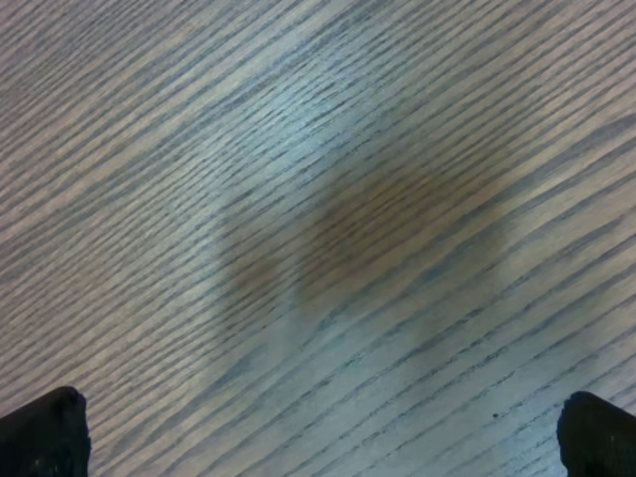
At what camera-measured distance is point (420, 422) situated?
0.625 feet

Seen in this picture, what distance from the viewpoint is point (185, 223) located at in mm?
189

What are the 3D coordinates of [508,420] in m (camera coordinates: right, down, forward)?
(0.077, 0.073, 0.186)

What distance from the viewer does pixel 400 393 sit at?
190 mm

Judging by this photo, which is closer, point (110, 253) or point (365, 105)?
point (365, 105)

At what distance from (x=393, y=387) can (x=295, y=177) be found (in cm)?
9.2

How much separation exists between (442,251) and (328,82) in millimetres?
76

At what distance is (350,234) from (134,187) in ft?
0.285

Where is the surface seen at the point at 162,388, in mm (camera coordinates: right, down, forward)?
(-65, 63, 201)

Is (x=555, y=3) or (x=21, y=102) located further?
(x=21, y=102)

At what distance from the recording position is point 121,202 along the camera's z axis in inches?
7.50

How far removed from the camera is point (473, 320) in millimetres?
182

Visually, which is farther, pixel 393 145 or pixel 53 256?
pixel 53 256

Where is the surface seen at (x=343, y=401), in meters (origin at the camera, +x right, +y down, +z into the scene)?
(0.011, 0.067, 0.193)

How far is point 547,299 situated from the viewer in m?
0.177

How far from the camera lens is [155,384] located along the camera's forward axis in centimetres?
20.1

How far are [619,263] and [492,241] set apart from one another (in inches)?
1.89

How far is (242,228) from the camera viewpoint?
0.613ft

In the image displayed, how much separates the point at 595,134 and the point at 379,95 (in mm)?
79

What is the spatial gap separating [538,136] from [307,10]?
9.6cm

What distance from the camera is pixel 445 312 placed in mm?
183
